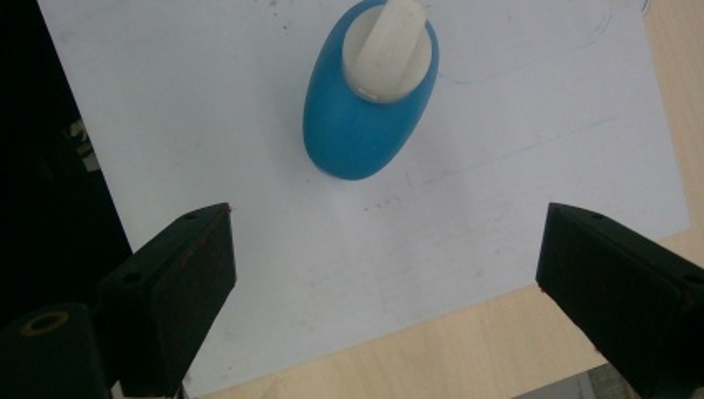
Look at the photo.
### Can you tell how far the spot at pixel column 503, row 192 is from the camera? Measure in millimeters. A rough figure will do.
332 millimeters from the camera.

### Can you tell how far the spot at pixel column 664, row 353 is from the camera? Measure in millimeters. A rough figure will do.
61 millimeters from the camera.

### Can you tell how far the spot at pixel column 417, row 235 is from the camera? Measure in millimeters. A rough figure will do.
329 millimeters from the camera.

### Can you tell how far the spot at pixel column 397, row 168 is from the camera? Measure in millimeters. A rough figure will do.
324 millimeters from the camera.

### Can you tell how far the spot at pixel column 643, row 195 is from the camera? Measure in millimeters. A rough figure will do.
341 millimeters from the camera.

